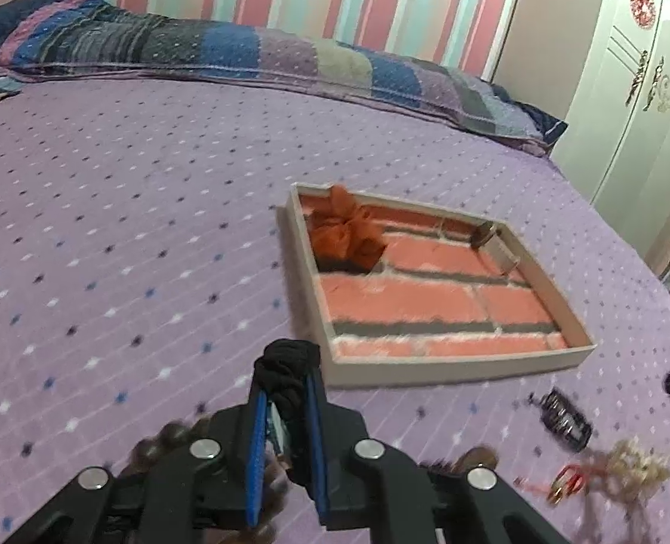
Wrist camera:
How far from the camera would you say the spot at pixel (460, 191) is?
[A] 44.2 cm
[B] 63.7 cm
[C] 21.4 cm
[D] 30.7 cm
B
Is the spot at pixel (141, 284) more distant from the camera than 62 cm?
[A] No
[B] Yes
A
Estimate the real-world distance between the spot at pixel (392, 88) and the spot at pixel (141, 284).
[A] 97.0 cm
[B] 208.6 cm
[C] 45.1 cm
A
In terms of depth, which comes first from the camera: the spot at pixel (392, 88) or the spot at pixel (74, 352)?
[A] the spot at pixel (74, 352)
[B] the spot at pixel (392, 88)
A
